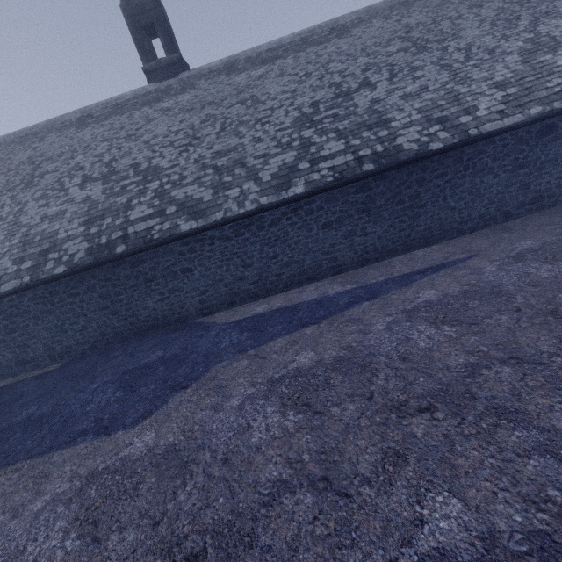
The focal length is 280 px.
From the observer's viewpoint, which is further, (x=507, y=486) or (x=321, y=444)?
(x=321, y=444)

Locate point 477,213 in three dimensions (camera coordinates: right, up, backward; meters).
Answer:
(6.32, 2.16, -9.05)

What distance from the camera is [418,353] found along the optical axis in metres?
4.95

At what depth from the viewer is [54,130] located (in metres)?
12.8

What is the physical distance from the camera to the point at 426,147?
827cm

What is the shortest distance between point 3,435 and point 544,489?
33.0 ft

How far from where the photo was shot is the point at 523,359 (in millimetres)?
4172

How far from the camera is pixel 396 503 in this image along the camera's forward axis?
118 inches

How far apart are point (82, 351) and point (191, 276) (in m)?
4.85

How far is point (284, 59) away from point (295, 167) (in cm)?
682

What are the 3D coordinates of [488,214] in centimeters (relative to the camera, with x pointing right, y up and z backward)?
(672, 214, -909)

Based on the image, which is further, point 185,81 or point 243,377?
point 185,81

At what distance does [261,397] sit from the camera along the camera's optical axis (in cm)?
514

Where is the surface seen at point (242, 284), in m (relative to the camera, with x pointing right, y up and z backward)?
(-1.27, -0.10, -9.34)

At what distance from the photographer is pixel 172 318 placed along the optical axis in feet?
31.5

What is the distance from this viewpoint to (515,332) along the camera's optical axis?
4707 mm

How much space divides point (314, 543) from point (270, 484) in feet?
2.82

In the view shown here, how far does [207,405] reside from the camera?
5398mm

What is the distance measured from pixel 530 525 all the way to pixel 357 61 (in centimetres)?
1366

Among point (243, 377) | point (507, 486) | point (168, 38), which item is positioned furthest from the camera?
point (168, 38)

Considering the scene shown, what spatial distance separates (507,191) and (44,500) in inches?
527

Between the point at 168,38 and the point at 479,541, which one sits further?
the point at 168,38

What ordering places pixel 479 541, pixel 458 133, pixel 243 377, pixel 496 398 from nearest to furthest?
pixel 479 541, pixel 496 398, pixel 243 377, pixel 458 133
